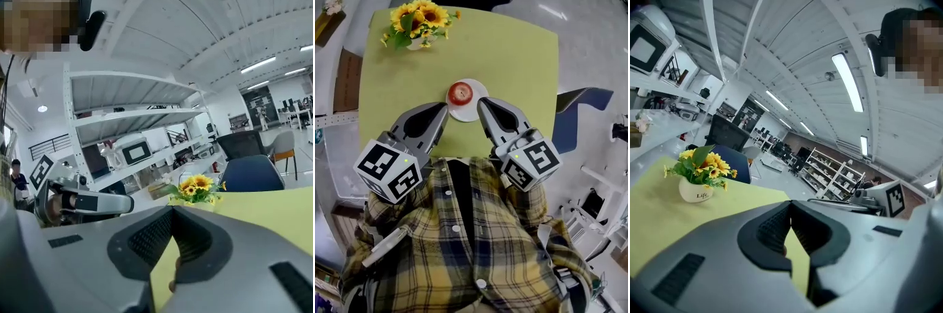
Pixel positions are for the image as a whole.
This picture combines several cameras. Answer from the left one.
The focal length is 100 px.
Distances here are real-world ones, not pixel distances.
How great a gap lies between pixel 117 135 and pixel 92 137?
1.186ft

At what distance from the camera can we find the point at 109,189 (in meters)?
1.210

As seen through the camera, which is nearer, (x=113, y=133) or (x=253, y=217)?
(x=253, y=217)

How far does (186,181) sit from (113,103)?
1354 mm

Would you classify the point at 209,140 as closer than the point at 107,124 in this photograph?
No

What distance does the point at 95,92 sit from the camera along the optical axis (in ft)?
2.882

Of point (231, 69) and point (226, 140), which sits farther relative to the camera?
point (231, 69)

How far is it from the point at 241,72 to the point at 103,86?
3.459 metres

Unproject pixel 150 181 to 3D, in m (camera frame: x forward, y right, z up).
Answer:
(1.949, -0.116, -0.476)

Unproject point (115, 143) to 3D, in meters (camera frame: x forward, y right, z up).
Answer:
(0.859, -0.346, 0.112)

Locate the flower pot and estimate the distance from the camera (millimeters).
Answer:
(194, 188), 326 millimeters

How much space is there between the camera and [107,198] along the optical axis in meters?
0.128

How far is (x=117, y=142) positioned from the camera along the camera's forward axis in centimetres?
85.5

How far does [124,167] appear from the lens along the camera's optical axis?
856mm

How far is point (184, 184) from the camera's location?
0.377 metres

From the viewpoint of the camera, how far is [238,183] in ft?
1.744

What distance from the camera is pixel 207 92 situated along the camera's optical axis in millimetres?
3116

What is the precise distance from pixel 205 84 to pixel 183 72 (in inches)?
51.94
